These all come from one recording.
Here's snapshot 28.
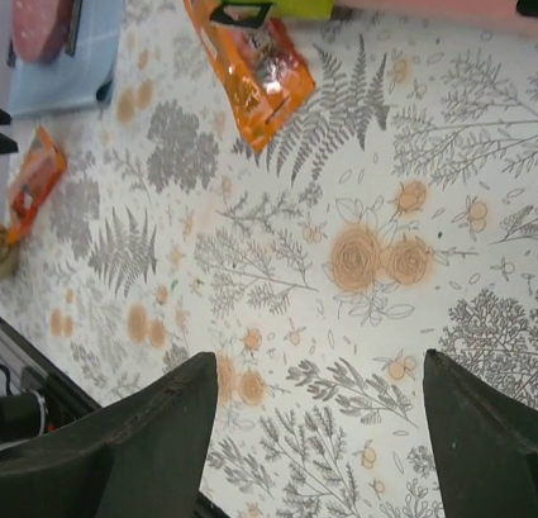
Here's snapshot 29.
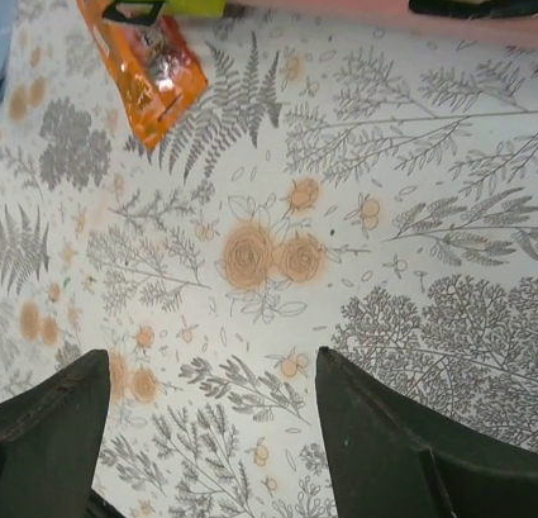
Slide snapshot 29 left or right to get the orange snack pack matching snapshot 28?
right
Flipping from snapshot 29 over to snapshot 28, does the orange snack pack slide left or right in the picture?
right
